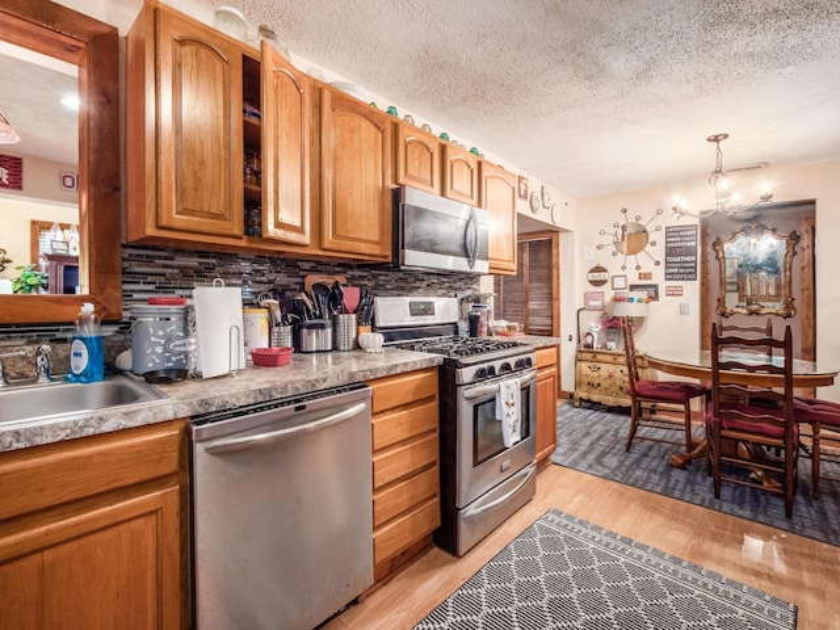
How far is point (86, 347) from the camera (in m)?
1.349
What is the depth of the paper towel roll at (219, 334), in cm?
137.9
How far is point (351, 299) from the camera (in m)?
2.150
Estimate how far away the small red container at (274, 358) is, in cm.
159.1
